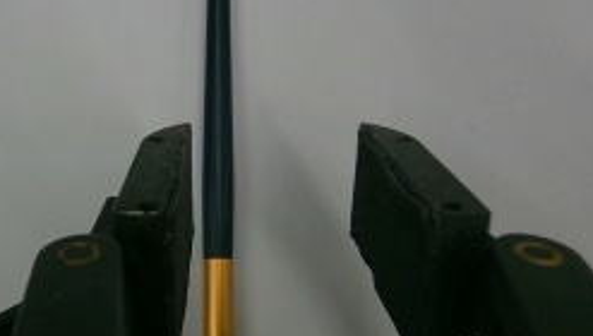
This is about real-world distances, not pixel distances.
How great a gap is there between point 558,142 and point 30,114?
0.466 ft

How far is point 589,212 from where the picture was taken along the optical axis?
14.5 centimetres

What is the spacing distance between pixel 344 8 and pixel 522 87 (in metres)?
0.05

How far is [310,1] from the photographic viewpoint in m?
0.15

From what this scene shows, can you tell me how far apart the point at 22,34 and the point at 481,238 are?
0.420ft

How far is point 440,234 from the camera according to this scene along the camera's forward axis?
7.3 cm

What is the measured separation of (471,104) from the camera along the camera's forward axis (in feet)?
0.48

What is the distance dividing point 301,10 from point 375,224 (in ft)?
0.26

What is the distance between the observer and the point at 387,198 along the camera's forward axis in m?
0.09

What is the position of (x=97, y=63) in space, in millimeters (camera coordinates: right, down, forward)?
(-55, -29, 138)

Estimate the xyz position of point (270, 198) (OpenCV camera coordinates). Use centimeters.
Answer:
(-0.7, 0.8, 13.7)

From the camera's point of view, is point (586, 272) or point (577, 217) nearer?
point (586, 272)

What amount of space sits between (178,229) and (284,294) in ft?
0.19

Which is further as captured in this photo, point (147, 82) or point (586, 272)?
point (147, 82)

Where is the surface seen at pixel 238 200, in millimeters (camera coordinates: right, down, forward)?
(-15, 8, 136)

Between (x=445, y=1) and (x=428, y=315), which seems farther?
(x=445, y=1)

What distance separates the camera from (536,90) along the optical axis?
150 mm

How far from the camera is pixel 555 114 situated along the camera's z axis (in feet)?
0.49

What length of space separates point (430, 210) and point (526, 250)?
0.51 inches

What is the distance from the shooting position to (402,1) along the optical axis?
0.15 meters

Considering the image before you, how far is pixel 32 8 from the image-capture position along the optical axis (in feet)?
0.45
